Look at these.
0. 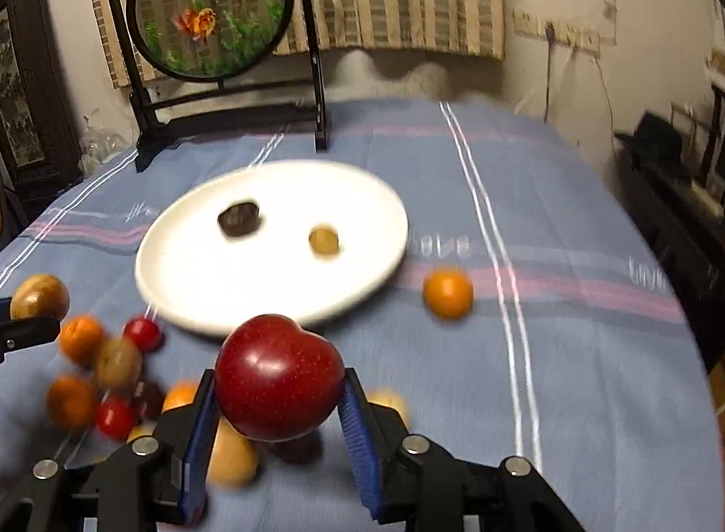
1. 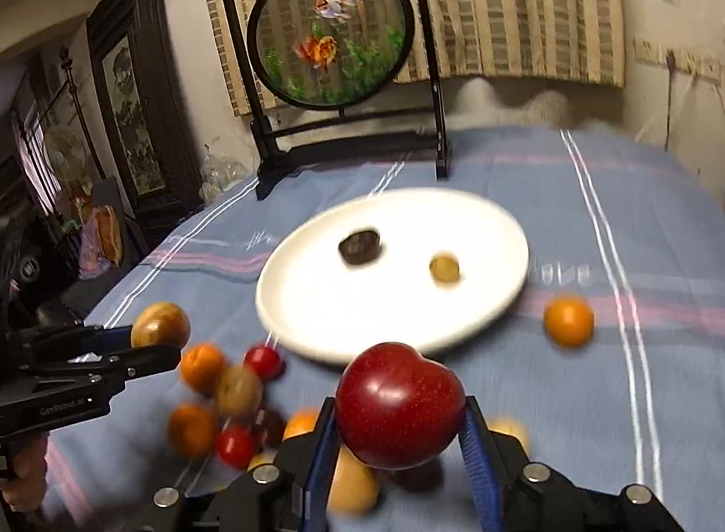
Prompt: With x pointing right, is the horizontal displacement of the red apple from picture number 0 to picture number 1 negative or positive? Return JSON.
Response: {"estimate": "positive"}

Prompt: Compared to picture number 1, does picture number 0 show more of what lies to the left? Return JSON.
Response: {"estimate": "no"}

